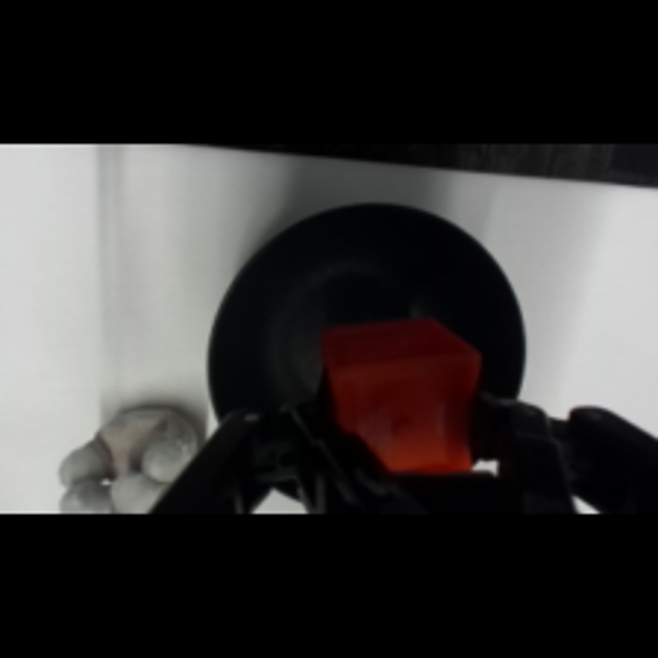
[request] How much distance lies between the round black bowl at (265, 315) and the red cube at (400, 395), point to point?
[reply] 12.3 centimeters.
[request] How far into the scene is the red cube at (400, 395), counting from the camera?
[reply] 12.2 centimeters.
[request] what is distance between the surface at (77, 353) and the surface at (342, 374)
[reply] 20.8 centimeters.
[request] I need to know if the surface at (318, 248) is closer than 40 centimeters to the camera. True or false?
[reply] True.
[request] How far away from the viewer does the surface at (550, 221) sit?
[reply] 24.5 centimeters.
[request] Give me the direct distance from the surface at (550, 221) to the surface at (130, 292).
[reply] 28.6 centimeters.
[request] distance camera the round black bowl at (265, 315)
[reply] 22.1 centimeters.
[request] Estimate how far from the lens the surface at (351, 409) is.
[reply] 12.0 centimeters.
